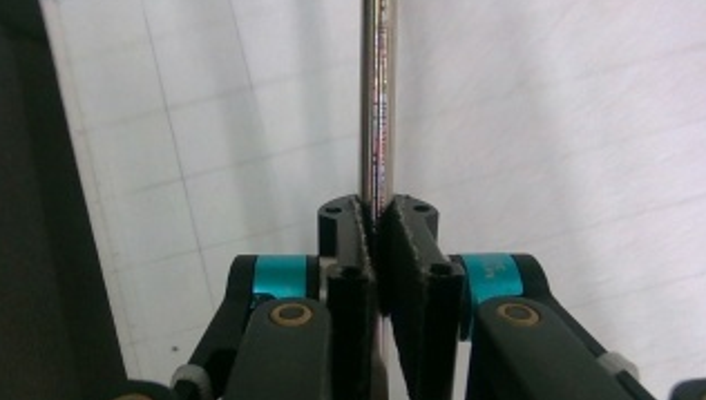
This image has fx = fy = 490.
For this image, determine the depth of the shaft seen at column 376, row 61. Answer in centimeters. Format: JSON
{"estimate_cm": 9.8}

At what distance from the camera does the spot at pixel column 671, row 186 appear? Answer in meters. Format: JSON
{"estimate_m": 0.134}

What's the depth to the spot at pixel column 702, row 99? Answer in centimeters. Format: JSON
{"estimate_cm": 13.7}

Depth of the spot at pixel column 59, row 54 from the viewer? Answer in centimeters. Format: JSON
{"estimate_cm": 13.1}

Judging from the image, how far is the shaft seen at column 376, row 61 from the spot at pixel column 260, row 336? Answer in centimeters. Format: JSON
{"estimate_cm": 5.9}

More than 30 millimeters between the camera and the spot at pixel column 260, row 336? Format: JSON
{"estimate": true}

